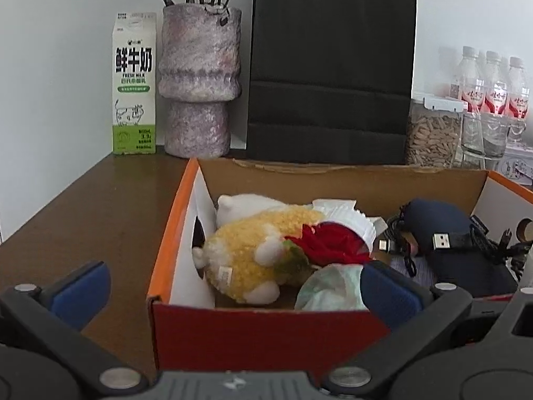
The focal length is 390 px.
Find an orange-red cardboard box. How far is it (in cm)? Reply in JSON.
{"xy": [266, 333], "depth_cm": 15.4}
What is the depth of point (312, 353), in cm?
15.8
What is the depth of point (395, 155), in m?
0.586
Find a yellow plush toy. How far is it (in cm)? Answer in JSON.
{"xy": [250, 252], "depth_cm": 23.8}
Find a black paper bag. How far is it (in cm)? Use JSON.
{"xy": [332, 62], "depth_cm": 56.3}
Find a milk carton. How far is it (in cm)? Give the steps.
Location: (133, 83)
Endpoints: (112, 84), (155, 84)
Apparent size = 155 − 112 = 43 px
Actual size ≈ 6.9 cm
Depth = focal length × actual size ÷ apparent size = 390 × 6.9 ÷ 43 = 62.6 cm
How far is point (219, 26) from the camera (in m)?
0.549
